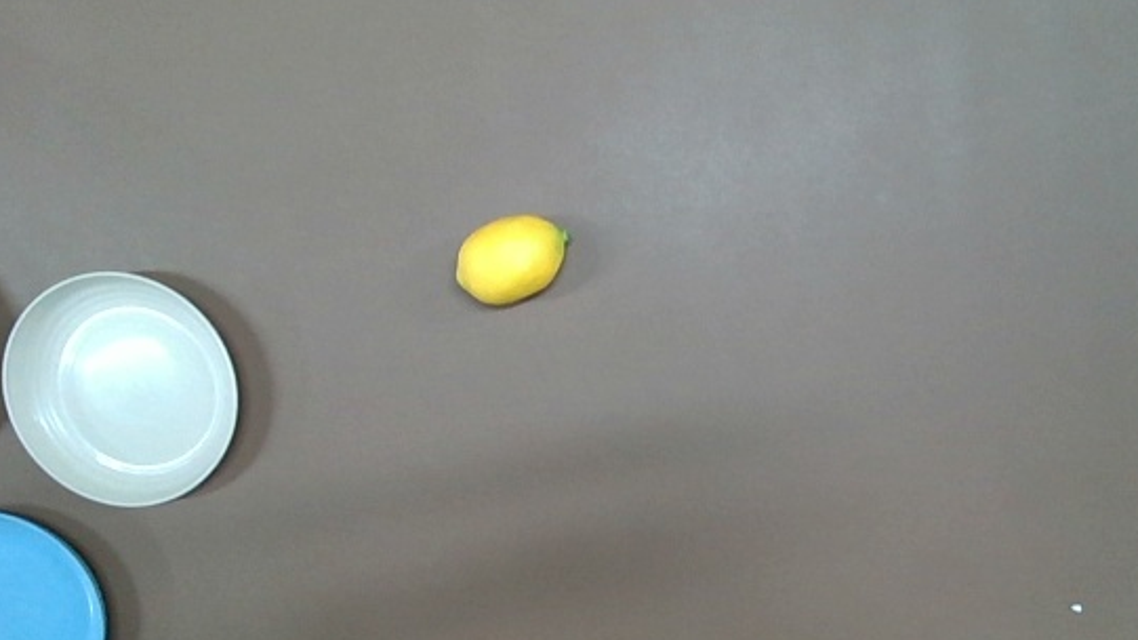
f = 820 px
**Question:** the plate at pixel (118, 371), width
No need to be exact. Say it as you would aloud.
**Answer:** Eight inches.

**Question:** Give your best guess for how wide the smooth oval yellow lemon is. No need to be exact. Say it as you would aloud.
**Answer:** Three inches.

